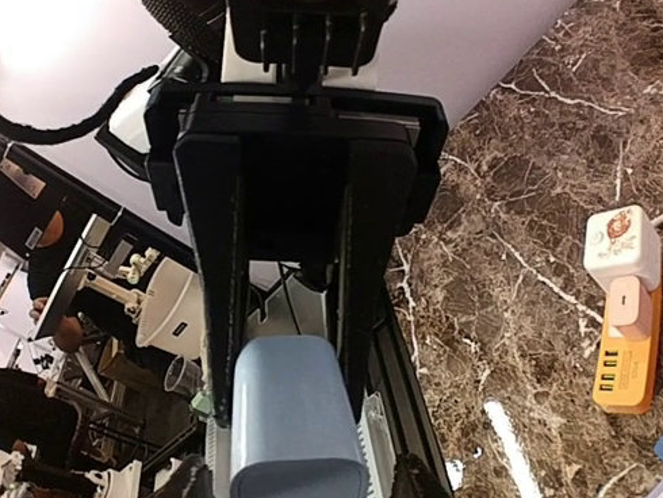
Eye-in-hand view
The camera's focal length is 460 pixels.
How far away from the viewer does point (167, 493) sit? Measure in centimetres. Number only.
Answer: 7.3
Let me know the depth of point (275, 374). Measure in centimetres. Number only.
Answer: 10.3
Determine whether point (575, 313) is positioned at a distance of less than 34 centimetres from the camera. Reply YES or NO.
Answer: NO
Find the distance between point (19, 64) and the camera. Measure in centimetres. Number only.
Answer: 63.3
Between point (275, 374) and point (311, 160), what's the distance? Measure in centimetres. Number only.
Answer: 6.7
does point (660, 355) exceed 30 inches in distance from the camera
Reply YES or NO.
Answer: NO
